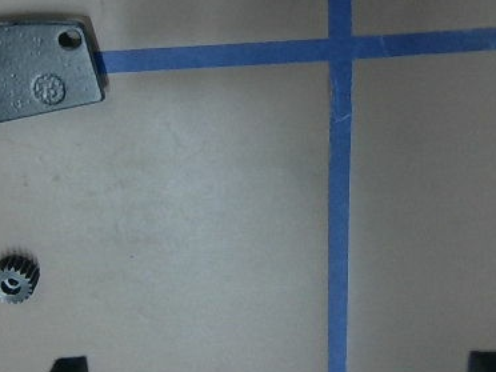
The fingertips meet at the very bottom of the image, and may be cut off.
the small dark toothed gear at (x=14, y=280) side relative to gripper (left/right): left
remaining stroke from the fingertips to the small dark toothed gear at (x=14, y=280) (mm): 142
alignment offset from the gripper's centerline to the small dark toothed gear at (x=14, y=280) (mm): 118 left / 25 down
